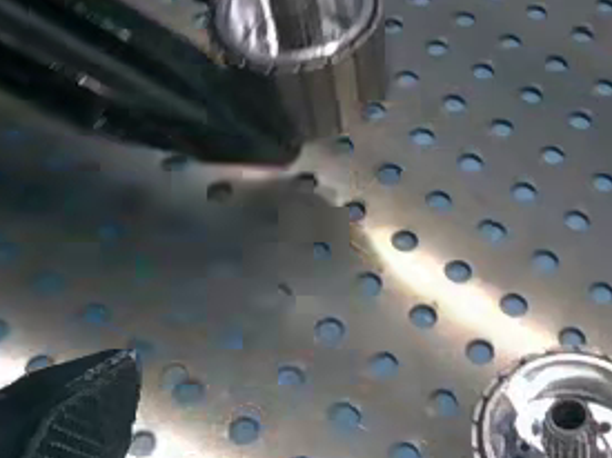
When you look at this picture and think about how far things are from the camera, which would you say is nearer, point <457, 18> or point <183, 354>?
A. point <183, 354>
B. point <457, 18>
A.
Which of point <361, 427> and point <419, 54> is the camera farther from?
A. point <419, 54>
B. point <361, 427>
A.
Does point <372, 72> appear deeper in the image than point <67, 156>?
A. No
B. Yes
A.
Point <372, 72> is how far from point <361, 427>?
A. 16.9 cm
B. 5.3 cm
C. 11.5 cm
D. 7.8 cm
D.
